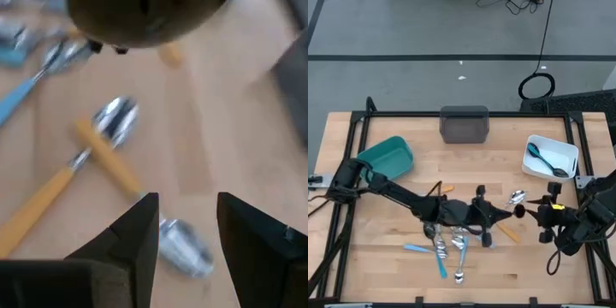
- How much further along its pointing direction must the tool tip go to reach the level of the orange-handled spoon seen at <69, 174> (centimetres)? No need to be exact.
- 13 cm.
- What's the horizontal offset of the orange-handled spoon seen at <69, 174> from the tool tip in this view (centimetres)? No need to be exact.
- Left by 9 cm.
